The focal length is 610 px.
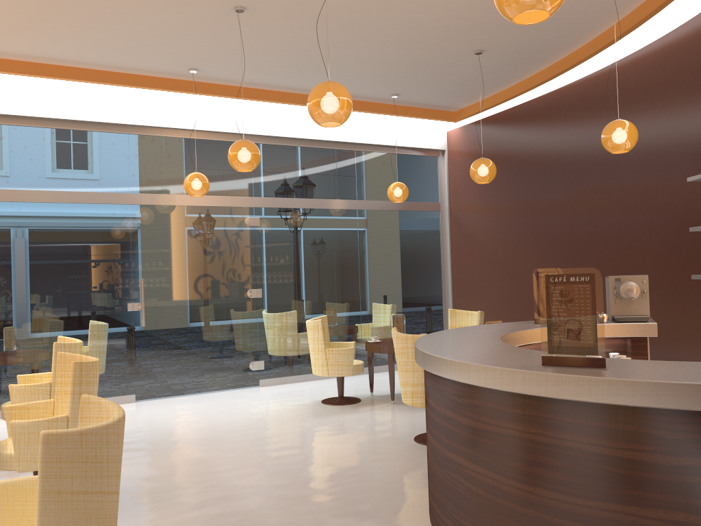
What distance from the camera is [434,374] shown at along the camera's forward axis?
3223mm

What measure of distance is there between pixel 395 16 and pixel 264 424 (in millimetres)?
4281

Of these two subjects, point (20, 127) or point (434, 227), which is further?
point (434, 227)

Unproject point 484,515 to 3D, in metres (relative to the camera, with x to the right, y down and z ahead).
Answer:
(0.61, 1.15, 2.77)

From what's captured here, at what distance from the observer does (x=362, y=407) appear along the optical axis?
6.90 meters

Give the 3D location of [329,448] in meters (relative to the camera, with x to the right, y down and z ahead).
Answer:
(-0.18, 1.63, 5.31)

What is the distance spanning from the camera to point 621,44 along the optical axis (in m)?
6.51

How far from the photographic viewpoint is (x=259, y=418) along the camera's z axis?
21.5 feet

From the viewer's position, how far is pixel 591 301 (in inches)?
99.4

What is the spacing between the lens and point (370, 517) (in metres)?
3.79

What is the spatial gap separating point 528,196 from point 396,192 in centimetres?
180

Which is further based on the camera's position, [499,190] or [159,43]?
[499,190]

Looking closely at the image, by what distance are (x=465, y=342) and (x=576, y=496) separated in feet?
4.15

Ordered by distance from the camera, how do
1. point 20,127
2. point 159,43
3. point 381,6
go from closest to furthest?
point 381,6 → point 159,43 → point 20,127

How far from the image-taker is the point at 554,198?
309 inches

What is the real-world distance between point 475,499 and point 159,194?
621 centimetres

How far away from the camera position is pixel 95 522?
226cm

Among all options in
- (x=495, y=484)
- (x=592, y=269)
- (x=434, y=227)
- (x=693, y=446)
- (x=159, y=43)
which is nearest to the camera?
(x=693, y=446)

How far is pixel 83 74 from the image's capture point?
23.0 feet

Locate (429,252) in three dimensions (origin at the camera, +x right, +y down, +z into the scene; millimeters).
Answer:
(1279, -172, 9822)

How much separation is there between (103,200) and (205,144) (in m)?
1.52

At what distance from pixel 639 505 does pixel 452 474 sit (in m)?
0.95

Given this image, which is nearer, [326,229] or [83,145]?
[83,145]
